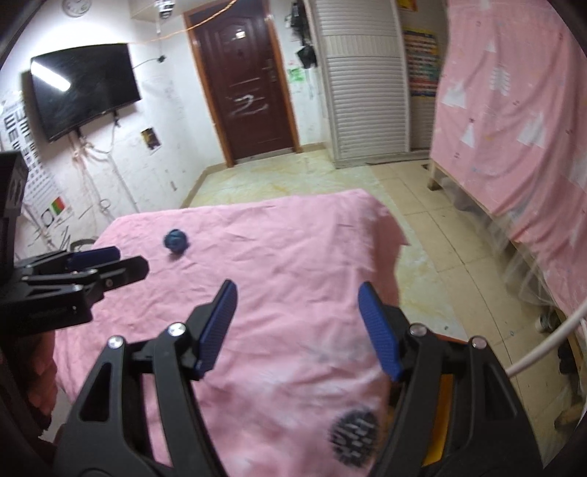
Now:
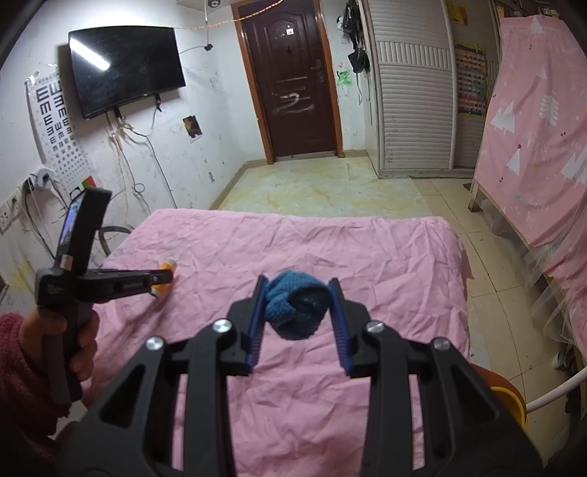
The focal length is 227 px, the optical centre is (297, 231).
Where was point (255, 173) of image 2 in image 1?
[216, 178]
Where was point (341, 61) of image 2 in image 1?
[291, 58]
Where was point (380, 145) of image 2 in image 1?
[333, 136]
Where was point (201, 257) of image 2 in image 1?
[148, 249]
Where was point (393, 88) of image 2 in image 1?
[343, 79]
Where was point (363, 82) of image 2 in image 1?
[314, 77]
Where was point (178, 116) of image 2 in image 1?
[136, 130]
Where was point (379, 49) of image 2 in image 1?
[326, 43]
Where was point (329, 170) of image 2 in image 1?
[287, 166]
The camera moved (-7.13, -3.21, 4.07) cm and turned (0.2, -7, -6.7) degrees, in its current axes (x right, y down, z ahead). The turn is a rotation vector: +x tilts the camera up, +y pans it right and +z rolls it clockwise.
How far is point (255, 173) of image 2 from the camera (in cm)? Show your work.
Same point in image 1: (216, 178)
Lens distortion: too large to triangulate
Depth by eye ≈ 246.0 cm
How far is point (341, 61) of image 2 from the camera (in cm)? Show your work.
Same point in image 1: (291, 58)
Lens distortion: too large to triangulate
Depth by eye ≈ 176.0 cm
